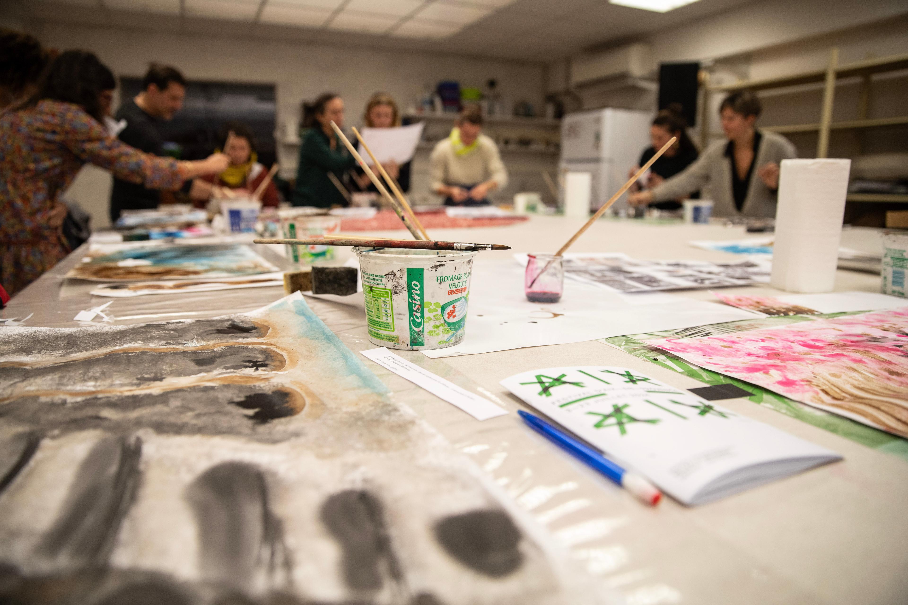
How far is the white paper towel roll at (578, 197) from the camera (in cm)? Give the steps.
Opposite edges: (578, 171), (578, 217)
True size across the view ≈ 22.9 cm
Size in pixels = 217 − 171 = 46 px
Focal length ≈ 520 px
Distance = focal length × true size ÷ size in pixels = 520 × 22.9 ÷ 46 = 258.9 cm
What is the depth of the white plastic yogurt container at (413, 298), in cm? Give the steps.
Opposite edges: (355, 252), (475, 252)
True size across the view ≈ 14.3 cm
Size in pixels = 475 − 355 = 120 px
Distance = focal length × true size ÷ size in pixels = 520 × 14.3 ÷ 120 = 62.0 cm
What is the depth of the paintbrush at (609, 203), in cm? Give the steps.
Opposite edges: (529, 285), (677, 139)
True size across the view ≈ 28.9 cm
Size in pixels = √((677 − 529)² + (285 − 139)²) = 208 px
Distance = focal length × true size ÷ size in pixels = 520 × 28.9 ÷ 208 = 72.2 cm
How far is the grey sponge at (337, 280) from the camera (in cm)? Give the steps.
Opposite edges: (311, 279), (357, 281)
True size across the view ≈ 7.8 cm
Size in pixels = √((357 − 311)² + (281 − 279)²) = 46 px
Distance = focal length × true size ÷ size in pixels = 520 × 7.8 ÷ 46 = 88.2 cm
